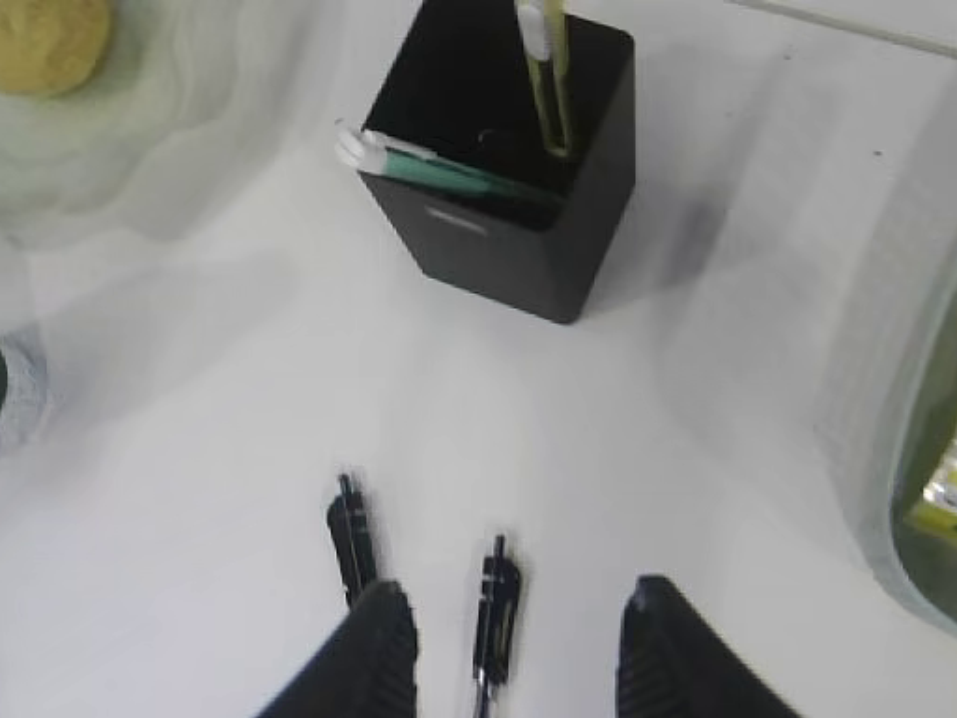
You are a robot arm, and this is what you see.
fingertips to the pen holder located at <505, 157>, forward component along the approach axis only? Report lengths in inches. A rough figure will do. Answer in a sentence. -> The gripper's remaining advance to be level with the pen holder located at <505, 157> is 12in.
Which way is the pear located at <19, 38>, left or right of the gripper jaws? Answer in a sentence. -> With the gripper as reference, the pear located at <19, 38> sits to the left.
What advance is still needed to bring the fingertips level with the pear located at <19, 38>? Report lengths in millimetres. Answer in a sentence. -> The forward distance from the fingertips along the gripper's axis to the pear located at <19, 38> is 340mm.
